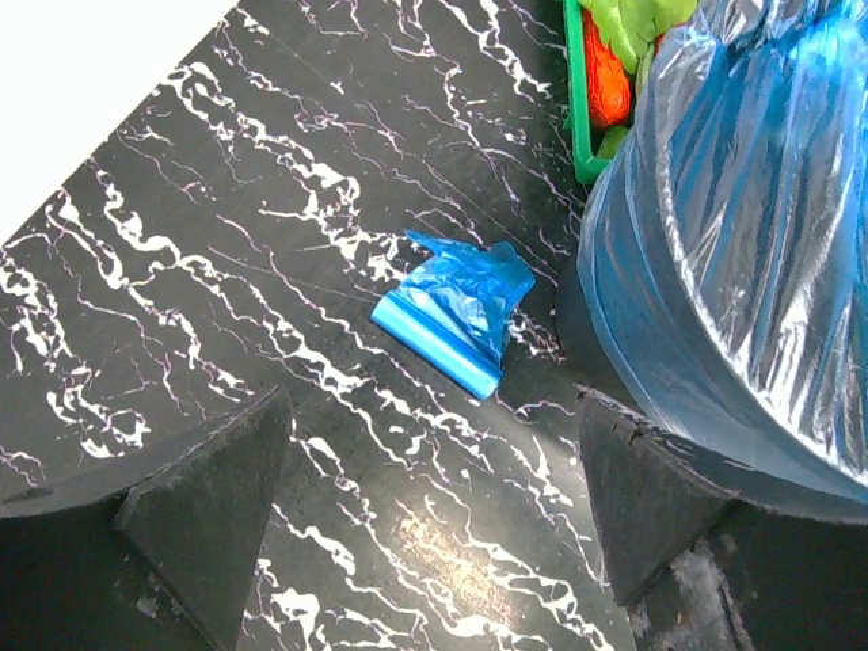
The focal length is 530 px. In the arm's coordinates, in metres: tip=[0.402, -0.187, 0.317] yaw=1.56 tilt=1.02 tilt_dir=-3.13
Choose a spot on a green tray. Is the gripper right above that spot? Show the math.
Green tray: at (589, 166)
Where the gripper would land: (440, 409)
Offset right in the picture ≈ 0.113 m
Offset up in the picture ≈ 0.187 m
Picture right, in the arm's axes = (cos(yaw), sin(yaw)) = (cos(1.56), sin(1.56)) = (0.011, 1.000)
Picture up, in the arm's axes = (-sin(yaw), cos(yaw)) = (-1.000, 0.011)
Move = offset right × picture right + offset up × picture up = 0.113 × (0.011, 1.000) + 0.187 × (-1.000, 0.011) = (-0.186, 0.115) m
Target = tip + move = (0.402, -0.187) + (-0.186, 0.115) = (0.216, -0.072) m
Distance to move = √((-0.186)² + 0.115²) = 0.219 m
Lined up (within 0.02 m)? 0.219 ≥ 0.02, so no
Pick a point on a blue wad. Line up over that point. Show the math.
Blue wad: at (450, 308)
Where the gripper would land: (440, 409)
Offset right in the picture ≈ 0.007 m
Offset up in the picture ≈ 0.081 m
Picture right, in the arm's axes = (cos(yaw), sin(yaw)) = (cos(1.56), sin(1.56)) = (0.011, 1.000)
Picture up, in the arm's axes = (-sin(yaw), cos(yaw)) = (-1.000, 0.011)
Move = offset right × picture right + offset up × picture up = 0.007 × (0.011, 1.000) + 0.081 × (-1.000, 0.011) = (-0.081, 0.008) m
Target = tip + move = (0.402, -0.187) + (-0.081, 0.008) = (0.321, -0.179) m
Distance to move = √((-0.081)² + 0.008²) = 0.081 m
Lined up already (within 0.02 m)? 0.081 ≥ 0.02, so no
